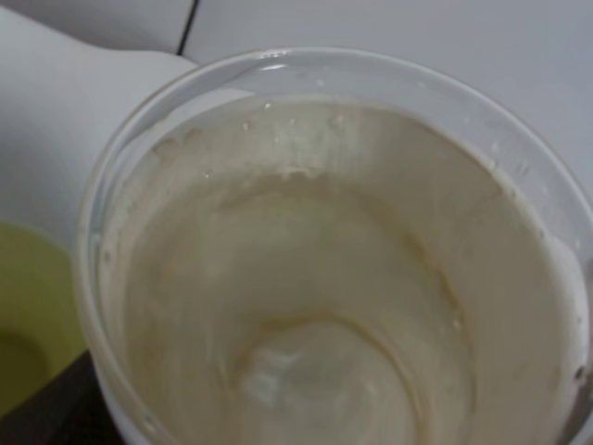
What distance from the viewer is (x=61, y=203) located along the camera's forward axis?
1.124ft

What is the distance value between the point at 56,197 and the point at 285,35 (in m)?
0.20

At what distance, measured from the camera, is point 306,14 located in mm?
410

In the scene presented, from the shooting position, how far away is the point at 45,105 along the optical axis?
360mm

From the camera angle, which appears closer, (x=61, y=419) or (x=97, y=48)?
(x=61, y=419)

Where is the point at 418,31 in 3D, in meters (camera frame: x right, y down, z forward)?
(0.085, -0.135, 0.401)

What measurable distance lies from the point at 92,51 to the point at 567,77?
337 millimetres

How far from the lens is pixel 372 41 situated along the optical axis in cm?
41.7

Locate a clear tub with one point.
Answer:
(325,278)

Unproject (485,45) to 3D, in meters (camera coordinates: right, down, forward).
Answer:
(0.132, -0.124, 0.400)

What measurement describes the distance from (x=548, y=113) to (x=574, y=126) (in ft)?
0.08

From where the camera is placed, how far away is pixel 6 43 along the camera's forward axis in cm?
36.8

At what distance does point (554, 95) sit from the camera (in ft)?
1.39

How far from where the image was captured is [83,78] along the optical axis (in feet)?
1.25

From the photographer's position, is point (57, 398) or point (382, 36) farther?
point (382, 36)

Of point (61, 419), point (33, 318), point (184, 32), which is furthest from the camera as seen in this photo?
point (184, 32)

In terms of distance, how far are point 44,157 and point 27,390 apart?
13.9cm

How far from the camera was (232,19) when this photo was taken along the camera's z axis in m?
0.43
